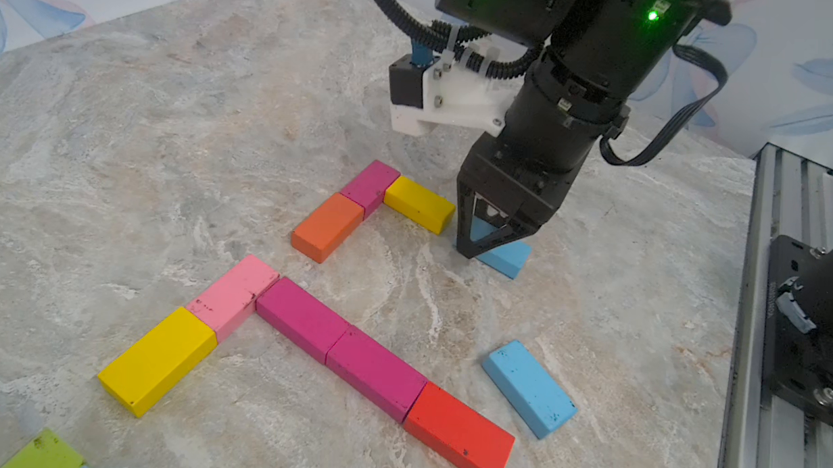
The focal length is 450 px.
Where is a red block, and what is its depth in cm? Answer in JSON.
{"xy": [461, 435], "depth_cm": 26.5}
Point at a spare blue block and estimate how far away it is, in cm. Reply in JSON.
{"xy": [529, 387], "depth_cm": 29.3}
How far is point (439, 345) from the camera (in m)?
0.320
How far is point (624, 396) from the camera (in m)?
0.317
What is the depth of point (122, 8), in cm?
56.0
